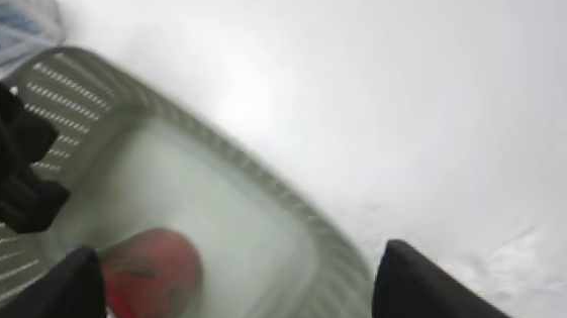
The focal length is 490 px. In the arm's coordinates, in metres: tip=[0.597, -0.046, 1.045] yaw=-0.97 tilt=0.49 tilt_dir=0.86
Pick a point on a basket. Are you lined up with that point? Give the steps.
Basket: at (280, 310)
Spot straight below the gripper: (280, 228)
Error right in the picture ≈ -0.002 m
Error up in the picture ≈ -0.063 m
Picture right, in the arm's axes = (cos(yaw), sin(yaw)) = (cos(-0.97), sin(-0.97)) = (0.565, -0.825)
Picture up, in the arm's axes = (-sin(yaw), cos(yaw)) = (0.825, 0.565)
Move = error right * picture right + error up * picture up = -0.002 * (0.565, -0.825) + (-0.063) * (0.825, 0.565) = (-0.053, -0.034) m
Target = tip + move = (0.597, -0.046) + (-0.053, -0.034) = (0.544, -0.080) m
Distance to move = sqrt((-0.053)^2 + (-0.034)^2) = 0.063 m
Lined up (within 0.02 m)? 0.063 >= 0.02, so no
